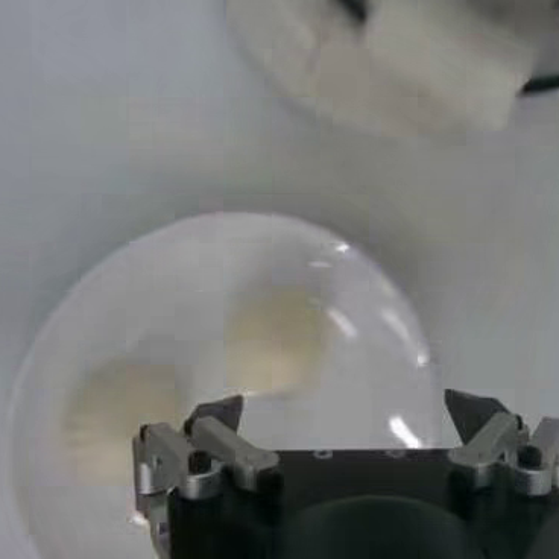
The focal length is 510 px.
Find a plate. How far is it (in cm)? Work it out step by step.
Position in the image: (47, 380)
Edge pixels: (11, 447), (406, 299)
Size in the image = sqrt((406 - 11)^2 + (447 - 299)^2) = 422 px
Real size: about 30.0 cm
Distance from the camera = focal length * real size / size in the image = 510 * 30.0 / 422 = 36.3 cm
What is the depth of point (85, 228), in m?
0.353
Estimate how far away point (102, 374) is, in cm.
35.5
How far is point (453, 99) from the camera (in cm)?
23.8
